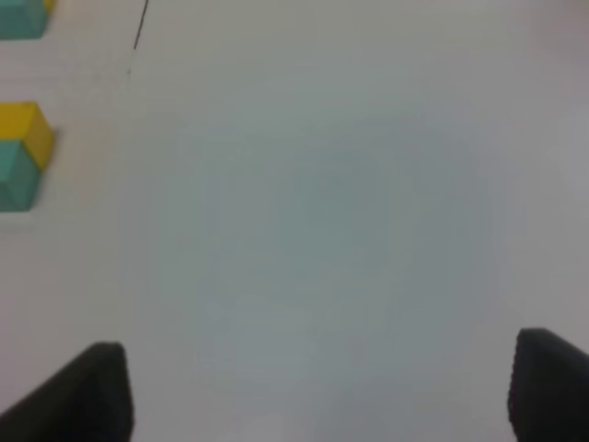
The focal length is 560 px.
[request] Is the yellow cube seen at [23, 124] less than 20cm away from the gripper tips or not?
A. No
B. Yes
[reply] A
